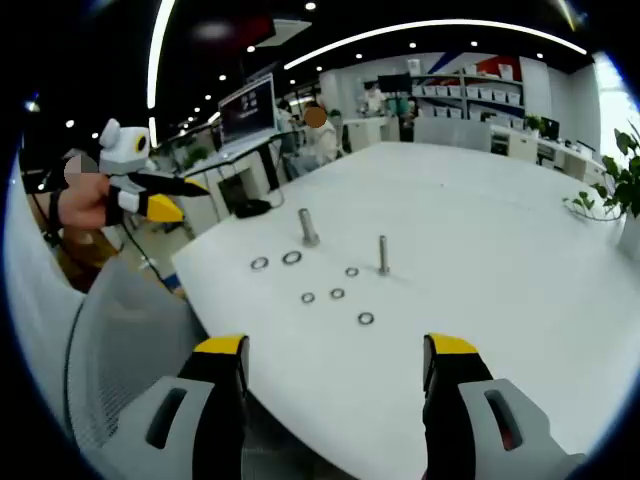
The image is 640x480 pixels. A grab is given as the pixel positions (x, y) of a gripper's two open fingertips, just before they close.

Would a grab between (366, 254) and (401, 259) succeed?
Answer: Yes

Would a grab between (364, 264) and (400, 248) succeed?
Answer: Yes

